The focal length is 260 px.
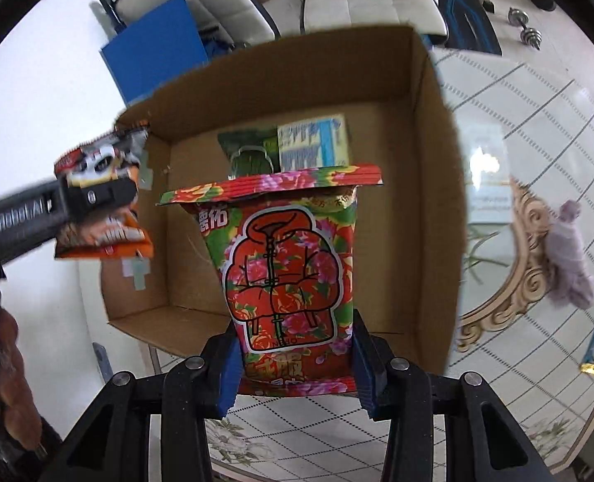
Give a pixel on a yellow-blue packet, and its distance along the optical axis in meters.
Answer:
(312, 143), 0.203 meters

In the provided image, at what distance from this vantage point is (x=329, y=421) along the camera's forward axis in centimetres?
26.4

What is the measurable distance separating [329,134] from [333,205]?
14.0 cm

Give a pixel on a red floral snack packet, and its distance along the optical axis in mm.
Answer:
[285, 267], 89 mm

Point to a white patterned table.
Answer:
[525, 176]

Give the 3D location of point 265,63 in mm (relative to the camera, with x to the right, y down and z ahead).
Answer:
(-27, -151, 175)

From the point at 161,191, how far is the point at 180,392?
0.326 meters

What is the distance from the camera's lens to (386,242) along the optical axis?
23.2 cm

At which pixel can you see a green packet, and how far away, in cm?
(249, 154), 23.2 cm

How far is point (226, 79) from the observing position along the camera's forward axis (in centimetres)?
19.5

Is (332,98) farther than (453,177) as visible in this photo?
Yes

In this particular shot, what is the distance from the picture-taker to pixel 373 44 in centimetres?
14.5

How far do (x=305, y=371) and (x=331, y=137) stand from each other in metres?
0.176

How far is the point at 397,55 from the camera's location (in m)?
0.152

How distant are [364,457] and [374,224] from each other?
1.046 feet

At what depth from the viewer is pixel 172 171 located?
1.055 feet

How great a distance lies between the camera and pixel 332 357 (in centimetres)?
9.7

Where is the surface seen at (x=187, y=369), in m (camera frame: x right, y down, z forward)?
(-0.035, 0.041, 0.069)

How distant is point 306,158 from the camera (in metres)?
0.206

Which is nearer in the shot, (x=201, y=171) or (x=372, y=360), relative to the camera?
(x=372, y=360)
